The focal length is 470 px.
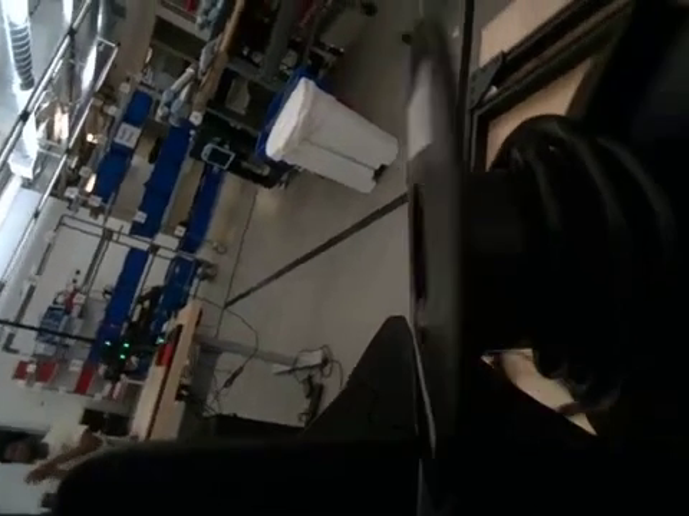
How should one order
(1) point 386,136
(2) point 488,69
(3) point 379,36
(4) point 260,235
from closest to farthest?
(2) point 488,69
(1) point 386,136
(3) point 379,36
(4) point 260,235

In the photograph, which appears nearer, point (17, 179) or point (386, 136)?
point (386, 136)

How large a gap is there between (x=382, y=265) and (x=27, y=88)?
14.999ft

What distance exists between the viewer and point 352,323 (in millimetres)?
2496

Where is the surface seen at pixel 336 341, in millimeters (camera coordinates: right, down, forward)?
(-40, 469, 2598)

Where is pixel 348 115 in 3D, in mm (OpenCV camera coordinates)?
(23, -774, 2530)

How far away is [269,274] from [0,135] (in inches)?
126.49

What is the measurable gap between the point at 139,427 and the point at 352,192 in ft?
5.875

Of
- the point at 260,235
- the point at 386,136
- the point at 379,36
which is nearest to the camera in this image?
the point at 386,136

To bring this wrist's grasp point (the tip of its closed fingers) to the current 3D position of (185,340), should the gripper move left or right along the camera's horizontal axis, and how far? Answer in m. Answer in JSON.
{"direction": "left", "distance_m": 0.759}

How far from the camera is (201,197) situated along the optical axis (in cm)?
532.8

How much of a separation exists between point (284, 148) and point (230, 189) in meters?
3.244

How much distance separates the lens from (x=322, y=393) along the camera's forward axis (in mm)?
2544

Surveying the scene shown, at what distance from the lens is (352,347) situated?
7.906 feet

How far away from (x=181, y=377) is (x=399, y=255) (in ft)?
3.924

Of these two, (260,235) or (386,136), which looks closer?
(386,136)

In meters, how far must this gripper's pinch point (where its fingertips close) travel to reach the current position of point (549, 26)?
0.526

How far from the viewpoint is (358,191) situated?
2990 millimetres

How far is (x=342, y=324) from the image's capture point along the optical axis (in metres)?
2.592

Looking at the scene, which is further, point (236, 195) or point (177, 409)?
point (236, 195)

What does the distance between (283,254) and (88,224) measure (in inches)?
91.61

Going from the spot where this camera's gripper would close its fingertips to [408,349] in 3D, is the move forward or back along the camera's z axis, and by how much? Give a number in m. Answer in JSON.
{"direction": "back", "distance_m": 0.022}

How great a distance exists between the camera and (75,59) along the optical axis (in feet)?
16.601

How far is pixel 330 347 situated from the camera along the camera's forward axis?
2.626 metres

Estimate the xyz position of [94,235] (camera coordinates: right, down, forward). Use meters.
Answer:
(-2.530, -0.223, 4.900)

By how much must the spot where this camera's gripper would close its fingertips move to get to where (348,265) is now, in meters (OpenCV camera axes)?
(0.007, 0.028, 2.666)

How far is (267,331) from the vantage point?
3626 mm
